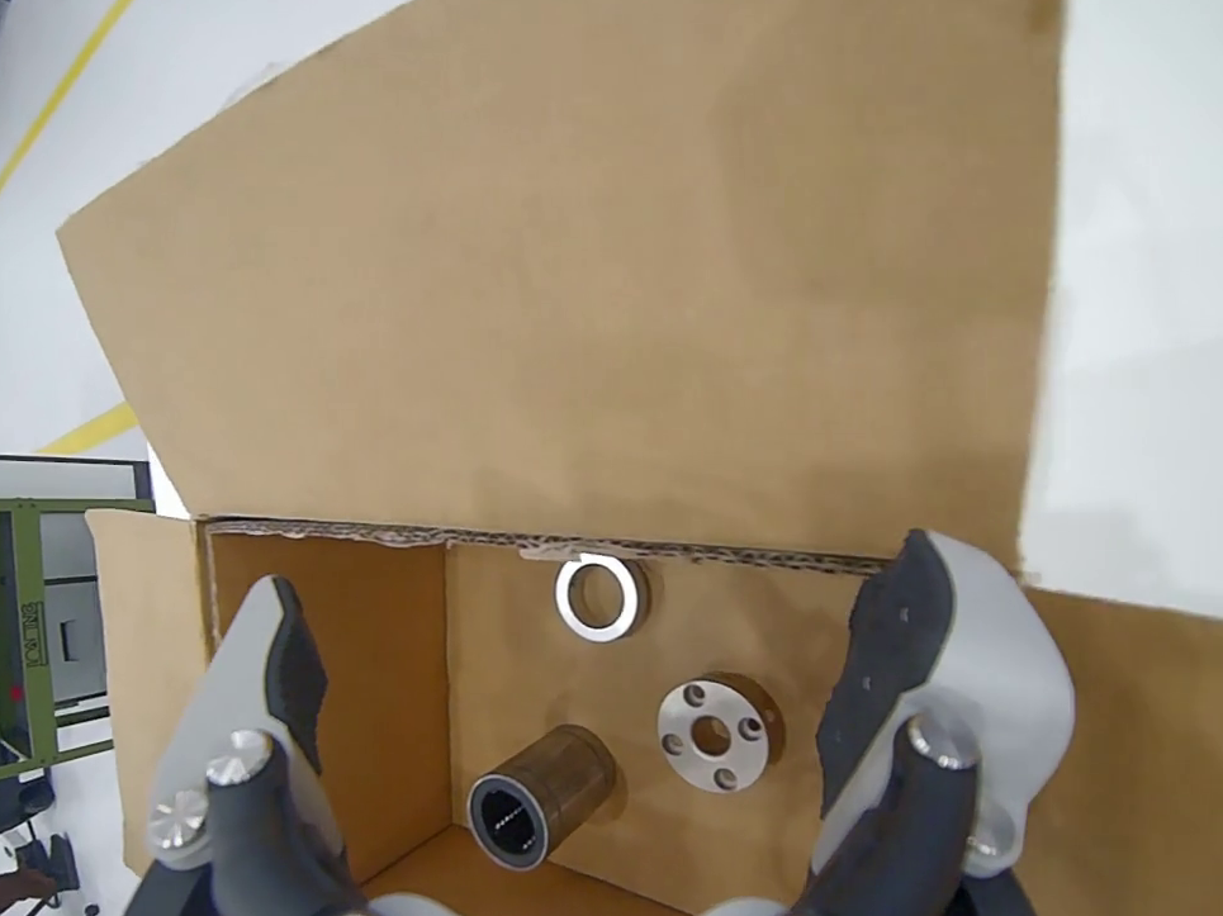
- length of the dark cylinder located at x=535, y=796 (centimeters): 8.3
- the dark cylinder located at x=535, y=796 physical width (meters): 0.047
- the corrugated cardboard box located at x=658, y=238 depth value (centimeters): 11.0
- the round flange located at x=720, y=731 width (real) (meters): 0.061
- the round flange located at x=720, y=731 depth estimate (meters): 0.305
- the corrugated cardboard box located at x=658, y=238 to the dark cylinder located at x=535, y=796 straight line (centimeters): 26.0
